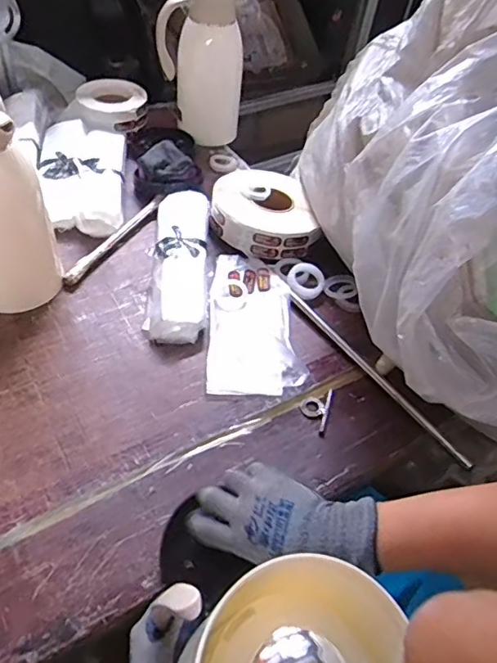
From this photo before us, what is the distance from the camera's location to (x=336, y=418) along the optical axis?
2.317 feet

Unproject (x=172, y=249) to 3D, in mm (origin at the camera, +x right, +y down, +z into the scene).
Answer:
(-120, -130, 835)

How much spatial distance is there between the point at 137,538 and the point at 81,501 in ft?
0.25

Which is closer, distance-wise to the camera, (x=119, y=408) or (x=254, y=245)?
(x=119, y=408)

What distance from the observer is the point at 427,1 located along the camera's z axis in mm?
787

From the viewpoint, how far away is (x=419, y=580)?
436 mm

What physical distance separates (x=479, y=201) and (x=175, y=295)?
0.42 meters

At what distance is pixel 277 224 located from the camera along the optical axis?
88.4cm

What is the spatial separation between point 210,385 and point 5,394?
0.26 m

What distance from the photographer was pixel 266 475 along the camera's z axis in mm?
510

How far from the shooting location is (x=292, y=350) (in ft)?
2.51

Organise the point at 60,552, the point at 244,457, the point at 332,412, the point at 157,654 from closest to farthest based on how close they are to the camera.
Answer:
the point at 157,654, the point at 60,552, the point at 244,457, the point at 332,412

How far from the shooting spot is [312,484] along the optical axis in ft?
2.07

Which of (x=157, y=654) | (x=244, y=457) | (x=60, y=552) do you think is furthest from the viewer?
(x=244, y=457)

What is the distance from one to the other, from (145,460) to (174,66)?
83.9 centimetres

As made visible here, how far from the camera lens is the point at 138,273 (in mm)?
834

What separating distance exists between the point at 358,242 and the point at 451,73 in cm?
26.4

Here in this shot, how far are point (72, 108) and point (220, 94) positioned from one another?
0.31 metres

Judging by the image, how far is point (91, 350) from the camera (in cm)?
72.8

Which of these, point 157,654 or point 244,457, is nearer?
point 157,654

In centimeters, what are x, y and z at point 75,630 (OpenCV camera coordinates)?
(-16.3, 28.2, 49.7)

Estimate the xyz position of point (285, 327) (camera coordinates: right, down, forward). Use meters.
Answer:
(0.056, -0.005, 0.787)

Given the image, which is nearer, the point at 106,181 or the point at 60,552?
the point at 60,552
